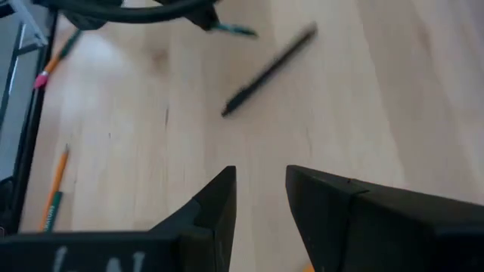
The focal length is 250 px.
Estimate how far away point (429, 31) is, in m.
0.23
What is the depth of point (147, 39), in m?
0.35
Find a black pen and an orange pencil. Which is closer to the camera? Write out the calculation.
Black pen: at (246, 91), depth: about 27.3 cm
Orange pencil: at (61, 166), depth: about 33.8 cm
Depths: 27.3 < 33.8
Closer to the camera: black pen
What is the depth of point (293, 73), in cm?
26.6
